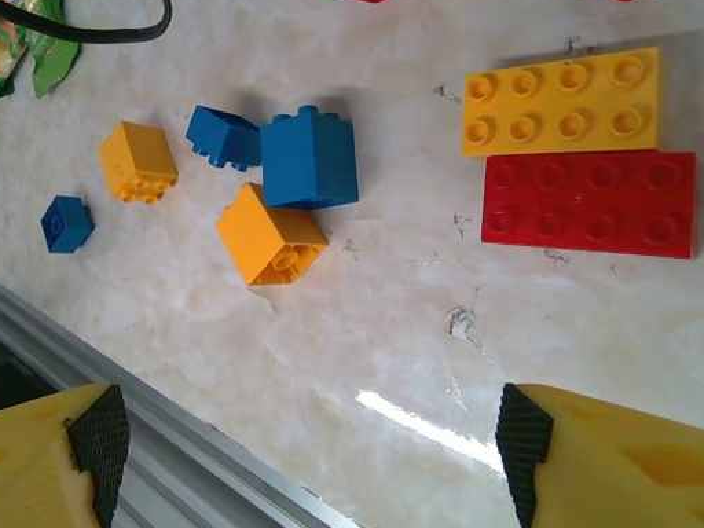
[request] Splitting the image with a vertical line between the blue brick located at (68, 224) and the blue lego located at (308, 158), is the blue brick located at (68, 224) in the left or right part?
A) left
B) right
[reply] A) left
[request] If depth is the z coordinate along the optical axis, pointing away from the lens, is the depth of the blue brick located at (68, 224) higher than that of the blue lego located at (308, 158)?
A) no
B) yes
[reply] B) yes
[request] Sweeping the blue lego located at (308, 158) away from the blue brick located at (68, 224) means moving it which way in the image, right or left?
A) left
B) right
[reply] B) right
[request] If the two objects were slid sideways until they lined up along the camera's line of sight, which would block the other from view, the blue lego located at (308, 158) or the blue brick located at (68, 224)?
A) the blue brick
B) the blue lego
[reply] B) the blue lego
